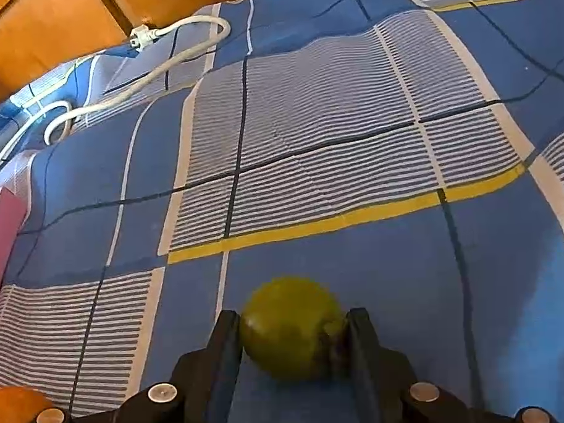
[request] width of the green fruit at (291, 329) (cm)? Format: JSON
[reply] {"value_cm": 3.1}
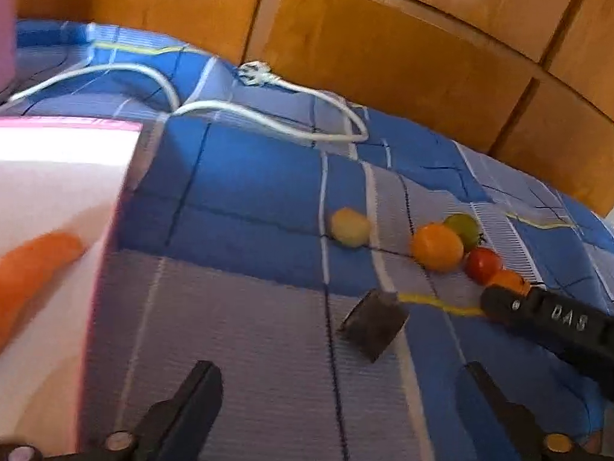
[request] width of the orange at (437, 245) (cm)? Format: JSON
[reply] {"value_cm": 3.8}
